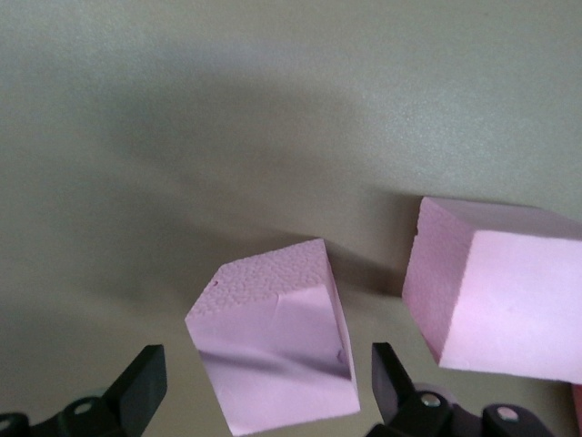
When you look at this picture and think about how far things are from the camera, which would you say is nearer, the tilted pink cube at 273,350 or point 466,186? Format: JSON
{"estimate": "tilted pink cube at 273,350"}
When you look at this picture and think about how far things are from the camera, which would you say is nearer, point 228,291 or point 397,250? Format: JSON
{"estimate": "point 228,291"}
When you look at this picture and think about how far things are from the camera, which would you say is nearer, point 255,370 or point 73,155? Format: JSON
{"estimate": "point 255,370"}
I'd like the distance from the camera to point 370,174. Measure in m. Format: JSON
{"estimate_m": 0.180}
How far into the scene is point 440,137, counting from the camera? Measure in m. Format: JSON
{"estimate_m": 0.173}
